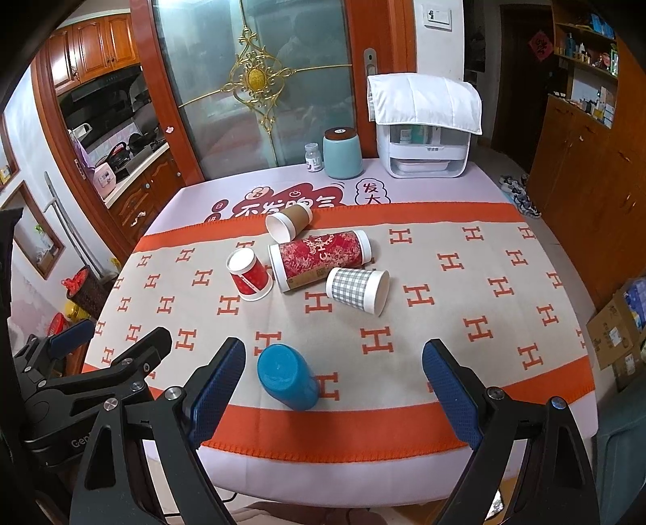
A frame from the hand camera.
which is deeper pixel column 250, row 74 or the grey checked cup seen at column 358, row 291

pixel column 250, row 74

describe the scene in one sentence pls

Two dark gripper arms with blue pads reach toward a cloth-covered table with several cups lying on it, in a home with a glass-paned door and wooden cabinets behind.

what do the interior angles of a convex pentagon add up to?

They add up to 540 degrees.

Let me know the depth of pixel column 336, row 155. I need it in centimeters. Roughly is fine.

64

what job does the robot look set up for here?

probably picking up or sorting cups

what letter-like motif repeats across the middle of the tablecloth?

An orange-red letter H repeats across it.

For this image, determine the depth of the tall red patterned cup seen at column 321, row 259. I need it in centimeters. Roughly is fine.

42

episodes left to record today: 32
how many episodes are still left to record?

32 episodes

what is distance between the brown cup seen at column 289, row 224 and the tall red patterned cup seen at column 321, row 259
I need it in centimeters. Roughly is fine.

13

